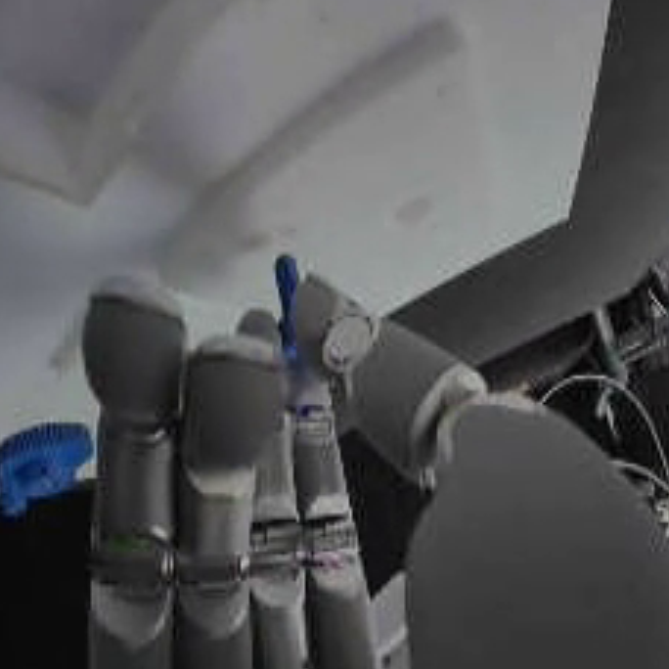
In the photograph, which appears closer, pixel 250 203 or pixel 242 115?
pixel 242 115

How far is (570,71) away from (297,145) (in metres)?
0.09

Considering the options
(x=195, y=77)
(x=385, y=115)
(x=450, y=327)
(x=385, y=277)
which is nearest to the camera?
(x=195, y=77)

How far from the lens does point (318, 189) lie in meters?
0.13

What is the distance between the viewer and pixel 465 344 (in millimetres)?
443

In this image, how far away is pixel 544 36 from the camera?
99mm

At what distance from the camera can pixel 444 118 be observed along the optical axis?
0.12m

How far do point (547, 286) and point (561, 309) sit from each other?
136mm

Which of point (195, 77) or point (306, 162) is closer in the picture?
point (195, 77)

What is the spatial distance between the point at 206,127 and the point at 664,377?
1.31 meters

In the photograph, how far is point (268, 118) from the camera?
0.10 meters

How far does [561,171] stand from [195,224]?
159 mm

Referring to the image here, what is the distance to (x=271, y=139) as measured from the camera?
0.11 meters

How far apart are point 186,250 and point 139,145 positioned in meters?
0.04

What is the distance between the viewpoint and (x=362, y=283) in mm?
205

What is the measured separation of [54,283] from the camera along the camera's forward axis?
0.372 ft

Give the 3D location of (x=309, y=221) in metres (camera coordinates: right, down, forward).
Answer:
(-0.009, -0.033, 0.144)

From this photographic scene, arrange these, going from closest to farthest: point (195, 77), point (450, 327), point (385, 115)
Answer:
point (195, 77), point (385, 115), point (450, 327)

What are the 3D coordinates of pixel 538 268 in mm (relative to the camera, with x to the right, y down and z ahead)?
(159, -48, 292)

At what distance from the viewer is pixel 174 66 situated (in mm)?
80

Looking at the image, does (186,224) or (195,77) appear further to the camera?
(186,224)

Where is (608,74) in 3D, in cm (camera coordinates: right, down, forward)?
(9.9, -8.7, 12.3)
